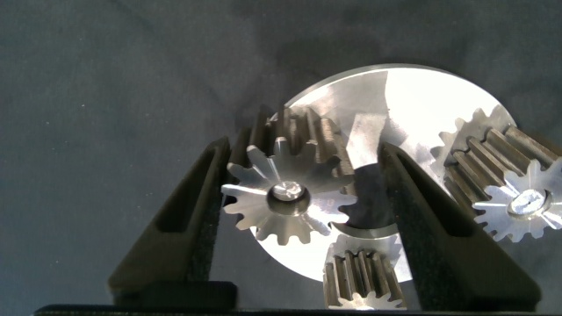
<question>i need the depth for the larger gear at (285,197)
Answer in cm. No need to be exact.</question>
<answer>11 cm.</answer>
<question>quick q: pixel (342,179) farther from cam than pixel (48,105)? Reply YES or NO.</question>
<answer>NO.</answer>
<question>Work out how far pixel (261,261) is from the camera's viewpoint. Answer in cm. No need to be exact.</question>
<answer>18 cm.</answer>
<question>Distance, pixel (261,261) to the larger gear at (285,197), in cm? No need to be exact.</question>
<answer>9 cm.</answer>
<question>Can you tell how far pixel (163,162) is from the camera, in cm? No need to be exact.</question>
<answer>14 cm.</answer>
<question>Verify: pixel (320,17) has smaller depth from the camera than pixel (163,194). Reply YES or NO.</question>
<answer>YES.</answer>
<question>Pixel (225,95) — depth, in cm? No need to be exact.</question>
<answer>12 cm.</answer>
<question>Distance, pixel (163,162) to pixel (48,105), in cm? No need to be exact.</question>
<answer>6 cm.</answer>
